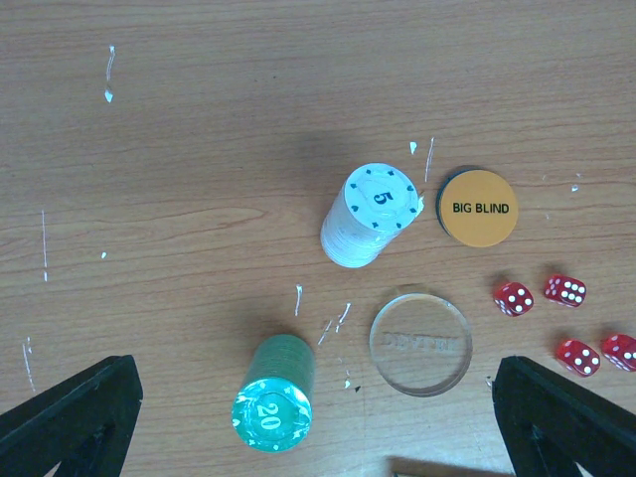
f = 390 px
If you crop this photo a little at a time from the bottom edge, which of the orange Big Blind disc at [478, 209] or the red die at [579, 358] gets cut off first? the red die
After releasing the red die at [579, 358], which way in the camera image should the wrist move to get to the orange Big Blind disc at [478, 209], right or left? left
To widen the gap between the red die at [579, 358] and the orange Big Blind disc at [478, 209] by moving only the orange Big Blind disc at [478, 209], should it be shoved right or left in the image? left
